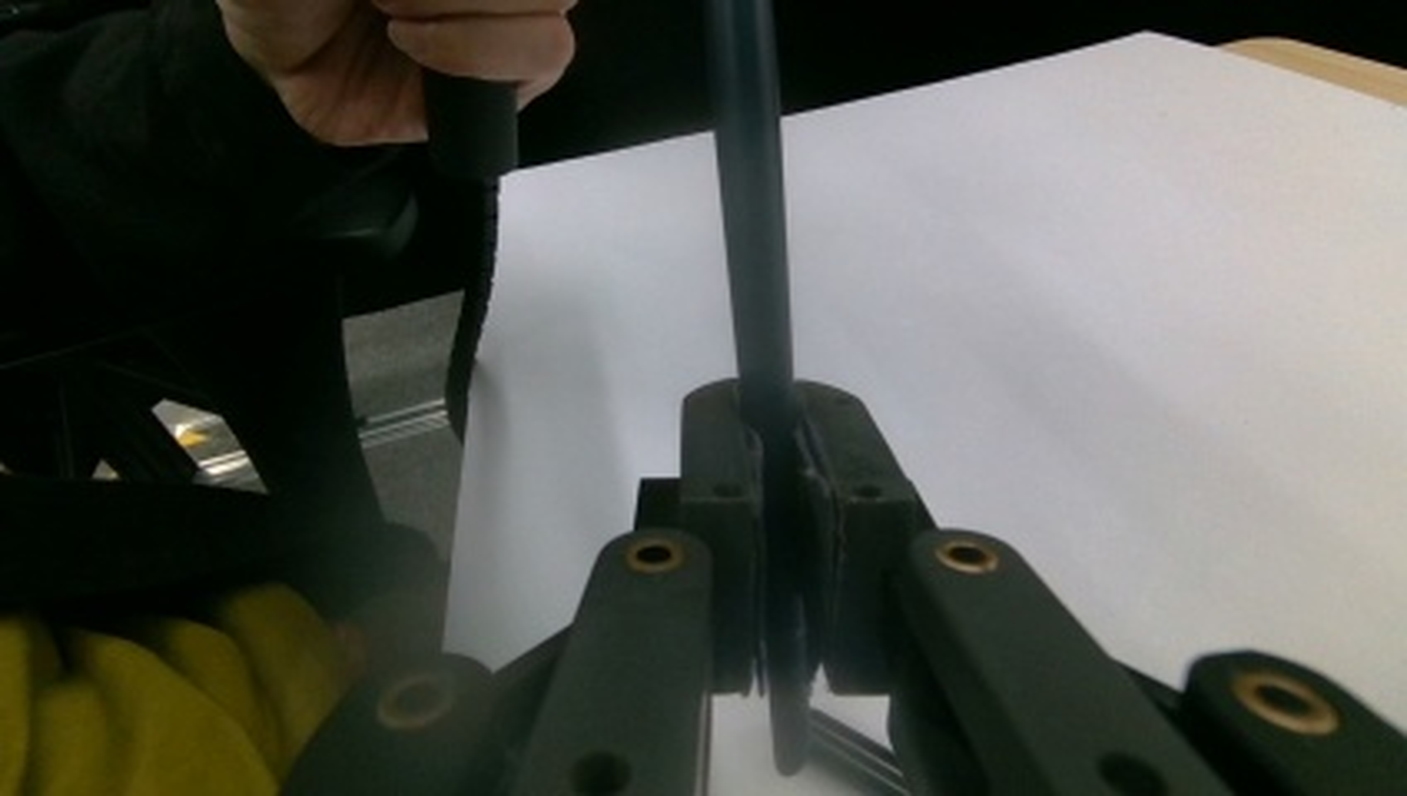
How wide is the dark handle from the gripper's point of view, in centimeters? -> about 2.2 cm
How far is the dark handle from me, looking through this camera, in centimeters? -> about 17.9 cm
